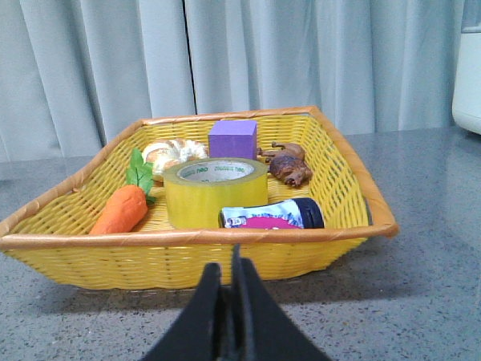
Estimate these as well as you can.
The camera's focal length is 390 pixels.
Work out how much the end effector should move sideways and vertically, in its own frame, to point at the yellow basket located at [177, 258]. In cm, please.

3.5 to the left, 7.3 down

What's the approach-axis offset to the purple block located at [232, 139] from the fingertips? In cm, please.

40.1

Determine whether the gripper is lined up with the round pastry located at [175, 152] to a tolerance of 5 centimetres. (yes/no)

no

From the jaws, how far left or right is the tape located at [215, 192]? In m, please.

0.011 to the left

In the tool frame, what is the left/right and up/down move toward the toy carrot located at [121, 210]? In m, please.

0.105 to the left, 0.092 down

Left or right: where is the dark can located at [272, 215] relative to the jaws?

right

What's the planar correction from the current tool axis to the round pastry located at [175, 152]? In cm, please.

7.1 to the left, 7.9 down

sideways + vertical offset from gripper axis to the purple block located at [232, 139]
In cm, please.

0.8 to the right, 5.5 down

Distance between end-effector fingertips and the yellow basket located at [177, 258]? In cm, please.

16.1

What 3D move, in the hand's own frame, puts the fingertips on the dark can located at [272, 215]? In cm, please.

3.5 to the right, 6.0 down, 18.0 forward

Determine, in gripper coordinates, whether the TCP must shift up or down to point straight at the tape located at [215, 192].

down

